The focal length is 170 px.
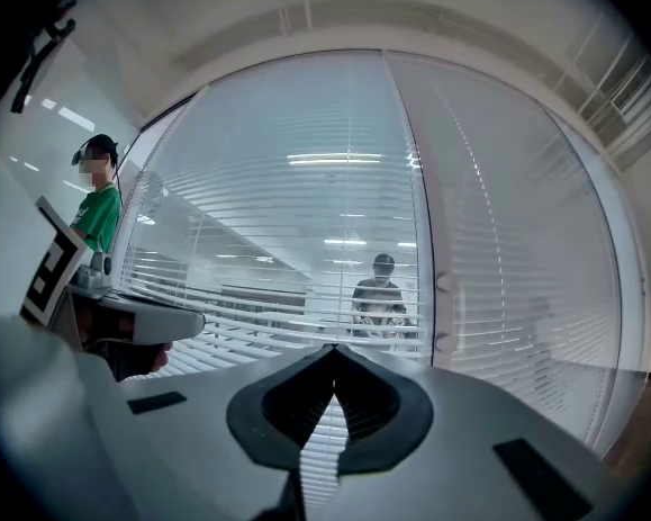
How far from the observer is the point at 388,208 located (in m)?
0.294

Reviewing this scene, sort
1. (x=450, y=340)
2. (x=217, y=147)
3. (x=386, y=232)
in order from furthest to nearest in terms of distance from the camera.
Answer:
(x=217, y=147) → (x=386, y=232) → (x=450, y=340)

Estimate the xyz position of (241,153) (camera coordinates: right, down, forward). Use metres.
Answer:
(-0.223, -0.280, 0.379)

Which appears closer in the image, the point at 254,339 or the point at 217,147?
the point at 254,339

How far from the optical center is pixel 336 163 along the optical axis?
0.329 m

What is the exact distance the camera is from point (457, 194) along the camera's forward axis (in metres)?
0.266

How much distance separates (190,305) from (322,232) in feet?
1.070

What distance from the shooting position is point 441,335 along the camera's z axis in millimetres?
212

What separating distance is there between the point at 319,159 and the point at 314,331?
1.127 ft

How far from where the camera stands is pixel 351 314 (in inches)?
10.26

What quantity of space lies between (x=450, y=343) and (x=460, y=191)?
0.921 feet

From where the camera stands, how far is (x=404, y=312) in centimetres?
24.5

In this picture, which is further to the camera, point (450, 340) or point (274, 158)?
point (274, 158)

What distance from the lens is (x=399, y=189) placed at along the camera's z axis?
296 mm

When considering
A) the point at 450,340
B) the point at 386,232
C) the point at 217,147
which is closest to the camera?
the point at 450,340

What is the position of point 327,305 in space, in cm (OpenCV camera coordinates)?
(0.3, 7.4, 27.3)

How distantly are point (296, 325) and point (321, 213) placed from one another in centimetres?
20.6

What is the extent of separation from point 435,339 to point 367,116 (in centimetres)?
51.3

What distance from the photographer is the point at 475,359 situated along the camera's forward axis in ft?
0.635

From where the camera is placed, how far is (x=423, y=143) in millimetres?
302

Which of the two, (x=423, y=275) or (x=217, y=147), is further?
(x=217, y=147)

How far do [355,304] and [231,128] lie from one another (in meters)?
0.619

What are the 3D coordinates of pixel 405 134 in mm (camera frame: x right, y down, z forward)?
(185, -297, 320)
